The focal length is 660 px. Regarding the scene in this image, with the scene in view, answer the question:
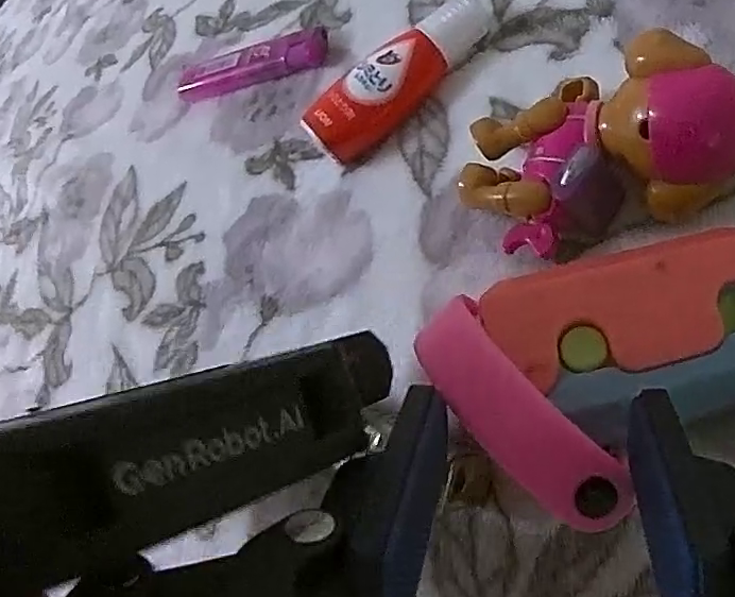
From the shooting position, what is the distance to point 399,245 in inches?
8.13

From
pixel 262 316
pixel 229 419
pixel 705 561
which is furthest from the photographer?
pixel 262 316

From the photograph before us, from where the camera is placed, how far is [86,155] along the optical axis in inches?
13.27

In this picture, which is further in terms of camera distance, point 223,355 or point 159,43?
point 159,43

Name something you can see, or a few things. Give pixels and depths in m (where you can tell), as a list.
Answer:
- orange-and-blue toy [647, 325]: 0.124 m
- pink band [519, 421]

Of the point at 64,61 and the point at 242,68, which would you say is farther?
the point at 64,61

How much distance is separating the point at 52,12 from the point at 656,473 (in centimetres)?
59.6

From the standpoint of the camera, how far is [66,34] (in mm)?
449

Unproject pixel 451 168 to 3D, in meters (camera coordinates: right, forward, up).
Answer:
(0.027, 0.208, 0.042)

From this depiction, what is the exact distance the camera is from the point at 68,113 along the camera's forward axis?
37.6 cm

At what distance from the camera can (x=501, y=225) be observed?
0.190 m

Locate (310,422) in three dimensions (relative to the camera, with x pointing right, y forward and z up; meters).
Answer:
(-0.009, 0.102, -0.019)

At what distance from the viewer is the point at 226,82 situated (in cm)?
28.4

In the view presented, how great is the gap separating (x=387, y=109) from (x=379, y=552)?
6.61 inches

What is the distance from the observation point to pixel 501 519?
15.8 centimetres

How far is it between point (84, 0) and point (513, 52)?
411 millimetres

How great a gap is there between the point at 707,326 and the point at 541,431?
42 millimetres

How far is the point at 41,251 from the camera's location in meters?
0.324
